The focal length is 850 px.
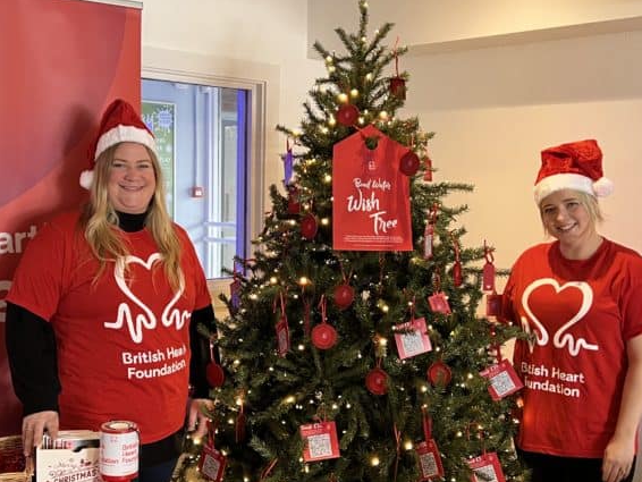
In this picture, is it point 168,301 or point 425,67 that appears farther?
point 425,67

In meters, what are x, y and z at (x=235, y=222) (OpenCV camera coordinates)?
(-0.36, -0.08, 3.56)

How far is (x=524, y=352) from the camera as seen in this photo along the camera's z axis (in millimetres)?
2636

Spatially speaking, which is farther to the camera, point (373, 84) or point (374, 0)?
point (374, 0)

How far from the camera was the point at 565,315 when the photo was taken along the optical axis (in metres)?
2.52

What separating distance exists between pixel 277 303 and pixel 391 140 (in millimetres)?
560

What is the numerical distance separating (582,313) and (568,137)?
0.83 meters

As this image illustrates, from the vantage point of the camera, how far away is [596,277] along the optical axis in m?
2.52

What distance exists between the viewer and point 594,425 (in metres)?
2.49

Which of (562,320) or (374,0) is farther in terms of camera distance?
(374,0)

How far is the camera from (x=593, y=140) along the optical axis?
2739 mm

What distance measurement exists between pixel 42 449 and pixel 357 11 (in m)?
2.22

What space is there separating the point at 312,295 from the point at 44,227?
783 millimetres

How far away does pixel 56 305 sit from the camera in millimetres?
2312

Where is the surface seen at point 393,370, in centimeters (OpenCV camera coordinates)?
(19, 35, 230)

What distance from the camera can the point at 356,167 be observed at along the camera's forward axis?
2.36 meters

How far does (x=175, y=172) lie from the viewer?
343 cm

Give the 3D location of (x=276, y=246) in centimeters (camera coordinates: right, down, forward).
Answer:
(-13, 2, 247)

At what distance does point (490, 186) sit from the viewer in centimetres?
332

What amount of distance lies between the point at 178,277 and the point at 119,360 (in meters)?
0.29

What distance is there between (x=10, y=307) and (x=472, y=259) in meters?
1.30
